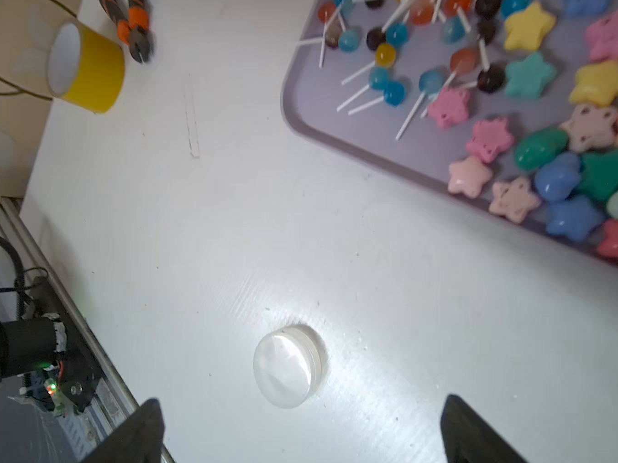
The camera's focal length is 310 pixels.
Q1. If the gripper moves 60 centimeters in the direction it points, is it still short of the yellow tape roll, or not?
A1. no

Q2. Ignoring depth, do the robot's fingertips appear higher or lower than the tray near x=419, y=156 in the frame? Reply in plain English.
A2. In the frame, the robot's fingertips appear lower than the tray near x=419, y=156.

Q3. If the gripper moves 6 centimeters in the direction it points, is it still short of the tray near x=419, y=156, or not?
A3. yes

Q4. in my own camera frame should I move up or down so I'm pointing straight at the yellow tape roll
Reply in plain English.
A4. Nudge it up.

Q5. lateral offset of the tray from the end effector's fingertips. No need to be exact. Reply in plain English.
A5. From here, 8 centimeters right.

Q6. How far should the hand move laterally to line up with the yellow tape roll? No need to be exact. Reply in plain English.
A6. 25 centimeters left, roughly.

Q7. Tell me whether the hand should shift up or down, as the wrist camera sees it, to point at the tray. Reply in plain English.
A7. Up in the wrist-cam view.

